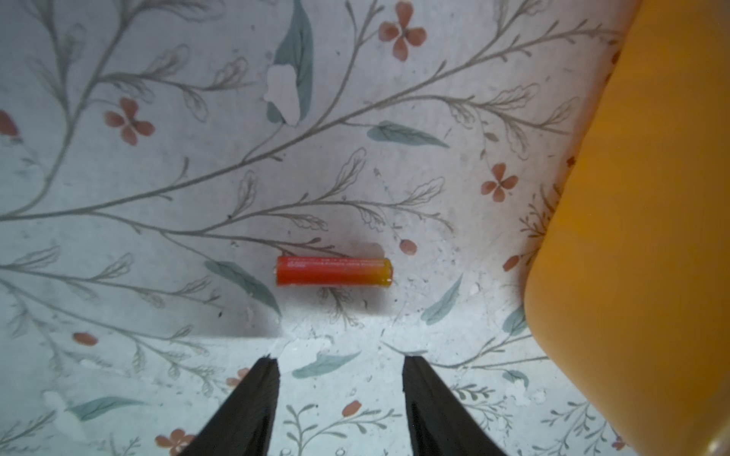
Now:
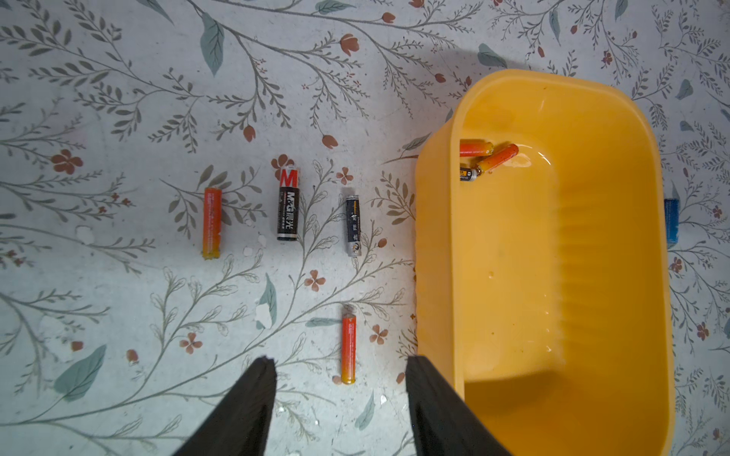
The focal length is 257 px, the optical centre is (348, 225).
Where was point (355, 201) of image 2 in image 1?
out of view
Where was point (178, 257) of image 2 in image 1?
out of view
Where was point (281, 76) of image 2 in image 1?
out of view
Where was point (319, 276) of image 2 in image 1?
[411, 23]
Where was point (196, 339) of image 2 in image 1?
[137, 115]
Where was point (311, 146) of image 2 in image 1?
out of view
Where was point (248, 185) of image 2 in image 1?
out of view
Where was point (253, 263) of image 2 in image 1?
out of view
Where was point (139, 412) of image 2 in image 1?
[49, 240]
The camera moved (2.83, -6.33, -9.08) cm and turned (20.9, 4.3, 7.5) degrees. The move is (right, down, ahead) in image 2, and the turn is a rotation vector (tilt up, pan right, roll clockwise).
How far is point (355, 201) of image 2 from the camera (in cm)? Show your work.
Same point in image 1: out of view, so can't triangulate
Estimated depth ~ 18.9 cm
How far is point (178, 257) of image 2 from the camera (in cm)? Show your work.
Same point in image 1: out of view, so can't triangulate
Estimated depth ~ 16.7 cm
